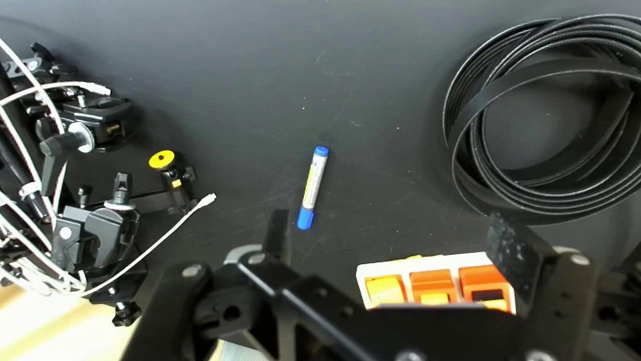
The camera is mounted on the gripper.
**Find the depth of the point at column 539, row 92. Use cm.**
40.7 centimetres

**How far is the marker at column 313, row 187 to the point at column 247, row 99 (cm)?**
14.4 centimetres

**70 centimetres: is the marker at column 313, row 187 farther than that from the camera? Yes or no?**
no

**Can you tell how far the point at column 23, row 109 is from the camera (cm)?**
44.5 centimetres

